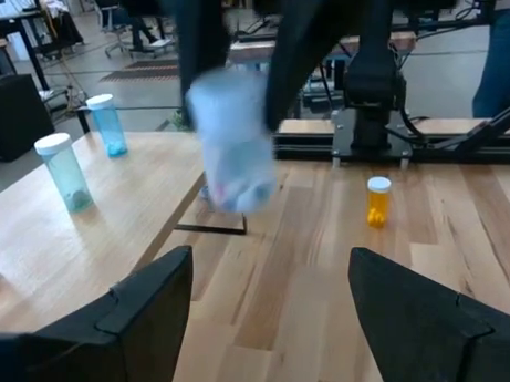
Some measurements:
[INFO] end effector lateral offset to the orange bottle seen at (x=380, y=183): right 6.0 inches
[INFO] the white cap seen at (x=55, y=143) L-R distance from jaws: left 6.3 inches
[INFO] end effector advance needed to reach the white cap seen at (x=55, y=143): 7.2 inches
[INFO] the orange bottle seen at (x=380, y=183) camera depth: 17.3 inches
